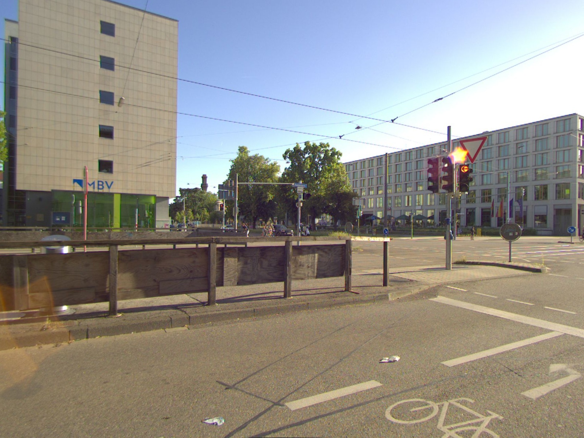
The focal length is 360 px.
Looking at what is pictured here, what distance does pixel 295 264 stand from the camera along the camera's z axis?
6671mm

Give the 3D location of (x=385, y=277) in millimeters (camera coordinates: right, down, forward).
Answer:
(2413, 1447, 9315)

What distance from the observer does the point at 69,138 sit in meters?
33.9

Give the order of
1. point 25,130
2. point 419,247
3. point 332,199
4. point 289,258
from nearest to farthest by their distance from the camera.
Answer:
point 289,258, point 419,247, point 25,130, point 332,199

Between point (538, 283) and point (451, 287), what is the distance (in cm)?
268

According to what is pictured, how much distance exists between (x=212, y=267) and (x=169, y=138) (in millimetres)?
36167

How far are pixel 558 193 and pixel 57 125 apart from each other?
8488 cm

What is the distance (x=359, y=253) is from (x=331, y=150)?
5404 cm

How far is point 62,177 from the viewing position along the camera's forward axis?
33.6m

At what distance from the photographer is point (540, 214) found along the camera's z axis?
80.8 meters

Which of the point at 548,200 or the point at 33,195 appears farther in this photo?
the point at 548,200

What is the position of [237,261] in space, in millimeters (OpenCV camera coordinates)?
(-930, 683, 6040)

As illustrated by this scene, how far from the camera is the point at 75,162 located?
1343 inches

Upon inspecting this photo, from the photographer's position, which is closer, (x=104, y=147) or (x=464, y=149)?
(x=464, y=149)

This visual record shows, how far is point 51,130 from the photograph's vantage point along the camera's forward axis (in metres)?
33.1

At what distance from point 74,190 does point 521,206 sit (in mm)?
83244

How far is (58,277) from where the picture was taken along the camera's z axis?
470 centimetres

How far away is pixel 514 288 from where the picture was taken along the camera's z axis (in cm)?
837

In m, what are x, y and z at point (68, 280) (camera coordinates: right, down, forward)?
(-2.98, 0.79, 4.75)

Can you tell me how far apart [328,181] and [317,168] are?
936 centimetres

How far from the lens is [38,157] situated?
32.6 metres

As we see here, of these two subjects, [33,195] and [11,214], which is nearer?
[33,195]

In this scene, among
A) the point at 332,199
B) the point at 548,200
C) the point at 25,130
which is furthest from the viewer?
the point at 548,200
